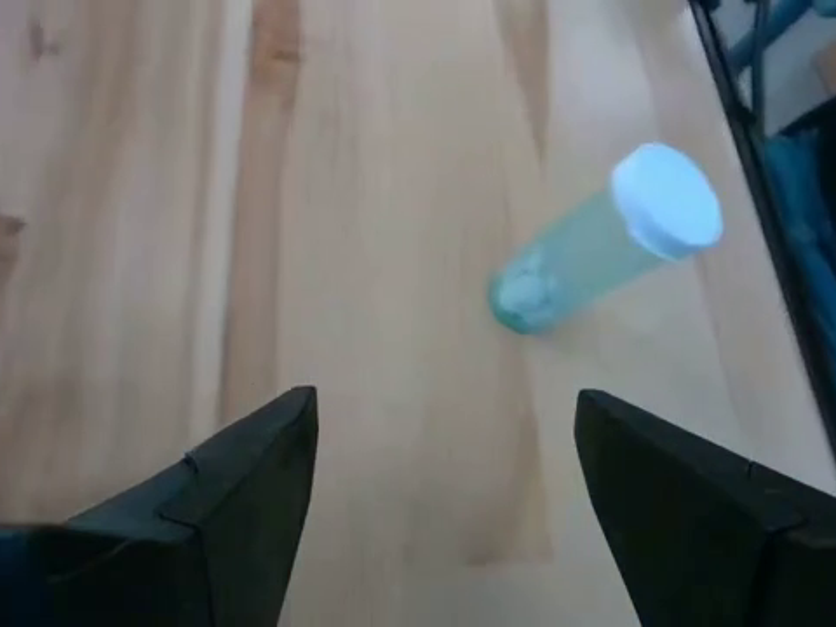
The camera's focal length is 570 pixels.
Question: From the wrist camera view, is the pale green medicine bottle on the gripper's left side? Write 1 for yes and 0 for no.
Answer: 0

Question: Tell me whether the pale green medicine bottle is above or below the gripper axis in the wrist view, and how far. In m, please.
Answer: 0.023 up

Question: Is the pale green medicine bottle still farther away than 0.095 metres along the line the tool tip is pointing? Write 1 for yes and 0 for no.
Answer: 0

